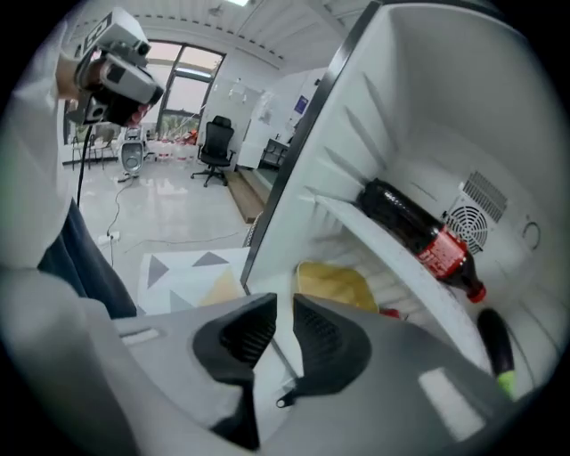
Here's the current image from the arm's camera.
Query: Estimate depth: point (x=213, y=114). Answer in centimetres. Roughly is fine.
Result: Seen from the camera, point (x=213, y=114) lies at a depth of 191 centimetres.
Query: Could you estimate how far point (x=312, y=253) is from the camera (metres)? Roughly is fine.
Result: The z-distance from the camera to point (x=312, y=253) is 0.25 metres.
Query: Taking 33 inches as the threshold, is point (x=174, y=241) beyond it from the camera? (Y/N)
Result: Y
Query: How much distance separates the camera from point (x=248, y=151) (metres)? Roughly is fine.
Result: The depth of point (x=248, y=151) is 2.70 metres.
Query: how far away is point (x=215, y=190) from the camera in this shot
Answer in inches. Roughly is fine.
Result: The camera sees point (x=215, y=190) at a depth of 81 inches.
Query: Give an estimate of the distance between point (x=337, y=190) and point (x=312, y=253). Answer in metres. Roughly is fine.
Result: Between point (x=337, y=190) and point (x=312, y=253), the distance is 0.13 metres.
